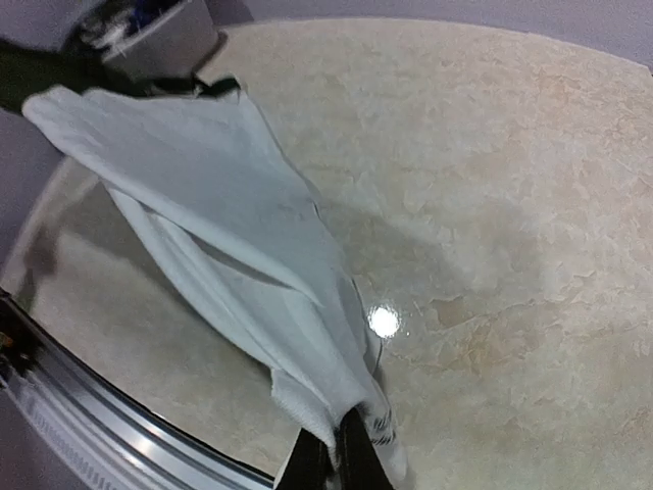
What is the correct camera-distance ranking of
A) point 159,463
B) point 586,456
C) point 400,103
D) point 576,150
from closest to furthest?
point 586,456, point 159,463, point 576,150, point 400,103

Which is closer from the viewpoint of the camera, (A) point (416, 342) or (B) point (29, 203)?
(A) point (416, 342)

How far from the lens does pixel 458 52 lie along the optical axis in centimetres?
45.8

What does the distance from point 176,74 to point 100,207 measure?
0.911 ft

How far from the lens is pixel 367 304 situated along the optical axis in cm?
31.7

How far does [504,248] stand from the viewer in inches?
12.27

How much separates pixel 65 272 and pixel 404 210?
0.494m

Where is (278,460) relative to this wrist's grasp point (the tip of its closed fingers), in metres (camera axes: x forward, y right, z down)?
(0.173, -0.046, 0.140)

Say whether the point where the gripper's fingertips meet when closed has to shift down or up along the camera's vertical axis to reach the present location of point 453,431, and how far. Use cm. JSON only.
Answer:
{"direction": "down", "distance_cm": 10.4}

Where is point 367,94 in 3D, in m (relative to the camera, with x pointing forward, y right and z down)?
(0.447, 0.054, -0.205)

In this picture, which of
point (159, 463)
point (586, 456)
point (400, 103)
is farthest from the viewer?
point (400, 103)

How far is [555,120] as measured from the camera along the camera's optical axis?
36.7 centimetres

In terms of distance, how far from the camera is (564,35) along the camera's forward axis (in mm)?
436

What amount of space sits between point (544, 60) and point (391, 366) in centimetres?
50.5

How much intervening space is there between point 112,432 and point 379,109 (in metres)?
0.513

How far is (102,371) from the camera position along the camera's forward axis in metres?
0.340

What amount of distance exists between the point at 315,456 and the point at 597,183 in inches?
16.51

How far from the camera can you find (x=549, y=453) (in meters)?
0.218

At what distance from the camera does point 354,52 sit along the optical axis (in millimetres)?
502

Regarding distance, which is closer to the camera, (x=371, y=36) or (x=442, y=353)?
(x=442, y=353)

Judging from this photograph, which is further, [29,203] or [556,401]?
[29,203]

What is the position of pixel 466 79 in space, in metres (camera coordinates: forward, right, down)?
(0.427, 0.195, -0.232)

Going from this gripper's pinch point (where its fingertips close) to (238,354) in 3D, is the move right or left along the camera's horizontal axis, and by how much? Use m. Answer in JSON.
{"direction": "left", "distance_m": 0.089}

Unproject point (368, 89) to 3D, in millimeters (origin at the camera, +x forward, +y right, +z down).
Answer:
(453, 57, -216)

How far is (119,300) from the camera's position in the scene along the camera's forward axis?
0.381 m

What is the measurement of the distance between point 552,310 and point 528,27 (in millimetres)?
501

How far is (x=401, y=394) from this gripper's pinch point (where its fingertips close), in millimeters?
205
